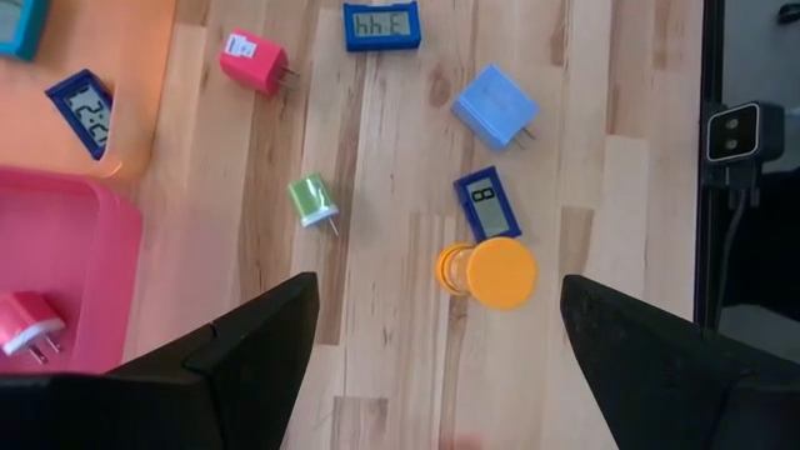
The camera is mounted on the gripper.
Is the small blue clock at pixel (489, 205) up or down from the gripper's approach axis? down
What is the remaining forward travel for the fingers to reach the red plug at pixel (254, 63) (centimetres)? 22.6 centimetres
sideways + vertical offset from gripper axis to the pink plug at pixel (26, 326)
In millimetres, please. left by 266 millimetres, then down by 100 millimetres
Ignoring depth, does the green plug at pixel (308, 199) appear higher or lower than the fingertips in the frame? higher
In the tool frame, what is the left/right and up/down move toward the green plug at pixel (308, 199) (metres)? left by 0.081 metres, then down by 0.027 metres
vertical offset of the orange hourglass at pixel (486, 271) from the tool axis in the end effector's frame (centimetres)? down by 5.2 centimetres
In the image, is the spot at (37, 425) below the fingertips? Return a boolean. true
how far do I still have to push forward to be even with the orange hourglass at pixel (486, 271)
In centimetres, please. 12.5 centimetres
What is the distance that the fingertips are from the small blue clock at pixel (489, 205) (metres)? 0.239 metres
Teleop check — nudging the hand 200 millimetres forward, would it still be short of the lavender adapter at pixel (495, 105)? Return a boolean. true
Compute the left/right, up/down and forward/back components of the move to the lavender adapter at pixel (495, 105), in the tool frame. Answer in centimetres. right by 6.4 centimetres, then up by 3.7 centimetres, then forward by 24.4 centimetres
